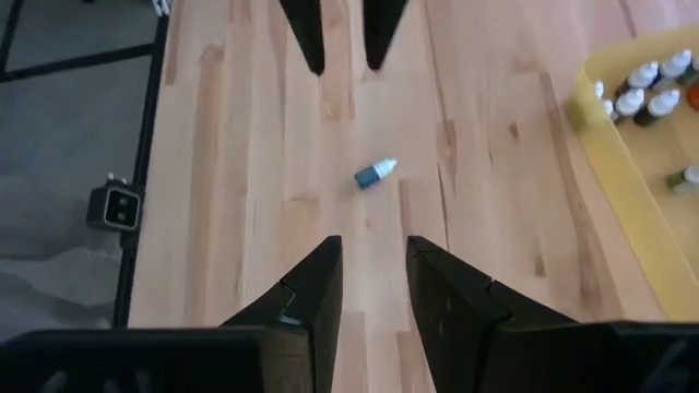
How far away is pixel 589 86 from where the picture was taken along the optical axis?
311 mm

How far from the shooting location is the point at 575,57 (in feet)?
1.278

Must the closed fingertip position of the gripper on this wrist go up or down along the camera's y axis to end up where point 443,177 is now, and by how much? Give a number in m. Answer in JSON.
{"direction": "up", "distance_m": 0.036}

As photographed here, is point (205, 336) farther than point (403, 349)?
No

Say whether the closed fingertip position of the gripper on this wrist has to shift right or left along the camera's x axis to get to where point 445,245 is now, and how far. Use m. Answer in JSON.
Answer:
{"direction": "right", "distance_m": 0.089}

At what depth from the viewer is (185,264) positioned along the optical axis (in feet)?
1.350

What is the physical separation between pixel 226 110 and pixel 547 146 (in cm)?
38.1

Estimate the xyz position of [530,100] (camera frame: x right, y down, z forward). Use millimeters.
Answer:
(200, -101, 386)

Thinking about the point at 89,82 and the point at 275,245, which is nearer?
the point at 275,245

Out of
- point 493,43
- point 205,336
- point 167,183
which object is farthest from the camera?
point 167,183

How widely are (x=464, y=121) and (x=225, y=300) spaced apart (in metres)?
0.329

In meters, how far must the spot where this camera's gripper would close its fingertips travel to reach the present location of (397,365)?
0.274

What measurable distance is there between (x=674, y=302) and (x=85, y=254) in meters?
1.053

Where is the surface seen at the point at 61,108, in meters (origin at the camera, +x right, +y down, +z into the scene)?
(-1.383, -0.413, 1.708)

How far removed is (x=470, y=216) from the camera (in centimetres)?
36.4

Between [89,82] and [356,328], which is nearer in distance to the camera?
[356,328]

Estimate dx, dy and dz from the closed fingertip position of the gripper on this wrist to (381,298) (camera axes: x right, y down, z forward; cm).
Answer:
(2.5, 8.7, 24.9)

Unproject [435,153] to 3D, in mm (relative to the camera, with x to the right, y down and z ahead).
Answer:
(97, -44, 391)

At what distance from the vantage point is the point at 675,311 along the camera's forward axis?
295 mm

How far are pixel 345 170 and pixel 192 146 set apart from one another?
206mm

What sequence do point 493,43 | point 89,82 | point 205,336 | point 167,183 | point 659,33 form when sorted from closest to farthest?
point 205,336 < point 659,33 < point 493,43 < point 167,183 < point 89,82

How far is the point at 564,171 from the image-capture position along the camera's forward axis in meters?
0.358

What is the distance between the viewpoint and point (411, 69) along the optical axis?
42.6 centimetres

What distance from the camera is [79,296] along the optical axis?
0.811 meters

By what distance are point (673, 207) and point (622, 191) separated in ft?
0.208

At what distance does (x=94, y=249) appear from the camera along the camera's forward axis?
0.867m

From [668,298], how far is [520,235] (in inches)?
4.82
